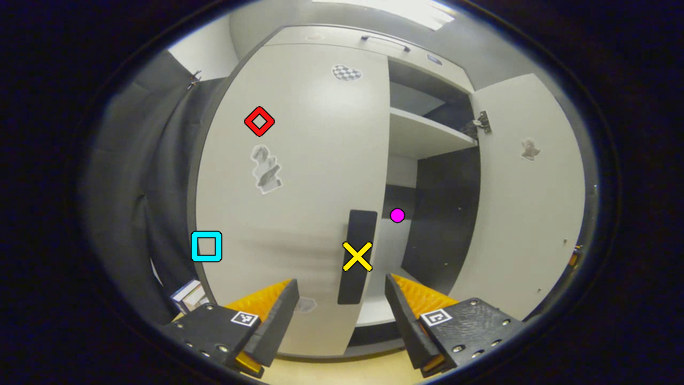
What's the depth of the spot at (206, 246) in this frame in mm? around 174 mm
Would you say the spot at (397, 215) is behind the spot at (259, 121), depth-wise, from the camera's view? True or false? true
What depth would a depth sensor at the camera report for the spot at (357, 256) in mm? around 172 mm
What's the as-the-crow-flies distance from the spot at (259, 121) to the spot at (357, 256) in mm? around 220 mm
